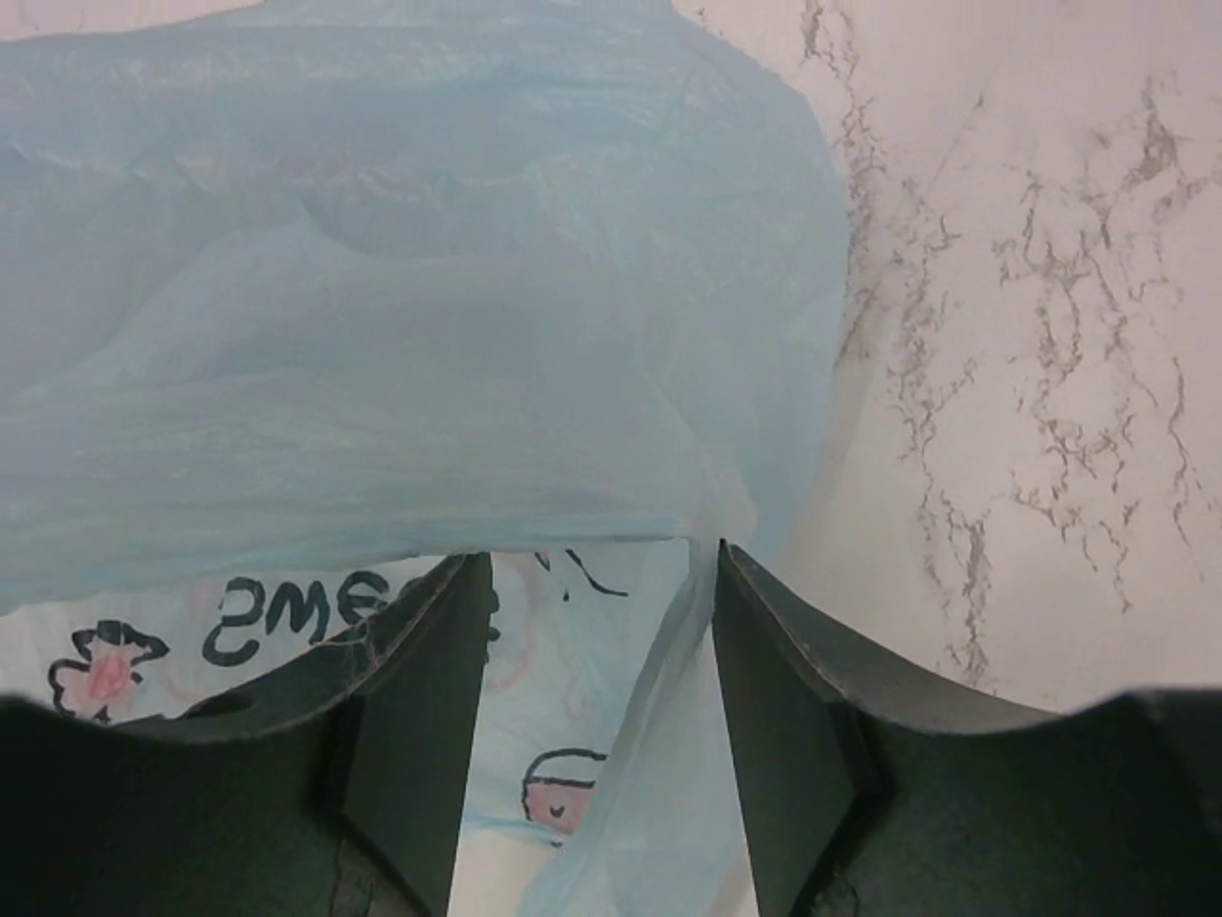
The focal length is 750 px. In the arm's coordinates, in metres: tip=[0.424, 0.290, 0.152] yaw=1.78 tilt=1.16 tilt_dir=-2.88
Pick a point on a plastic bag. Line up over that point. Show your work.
Plastic bag: at (384, 281)
Spot straight below the gripper: (641, 617)
Error right in the picture ≈ -0.099 m
Error up in the picture ≈ 0.132 m
Picture right, in the arm's axes = (cos(yaw), sin(yaw)) = (cos(1.78), sin(1.78)) = (-0.208, 0.978)
Picture up, in the arm's axes = (-sin(yaw), cos(yaw)) = (-0.978, -0.208)
Move = error right × picture right + error up × picture up = -0.099 × (-0.208, 0.978) + 0.132 × (-0.978, -0.208) = (-0.109, -0.124) m
New position = tip + move = (0.424, 0.290) + (-0.109, -0.124) = (0.315, 0.166) m
Length of the move = √((-0.109)² + (-0.124)²) = 0.165 m
Lined up before moving (within 0.02 m)? 0.165 ≥ 0.02, so no
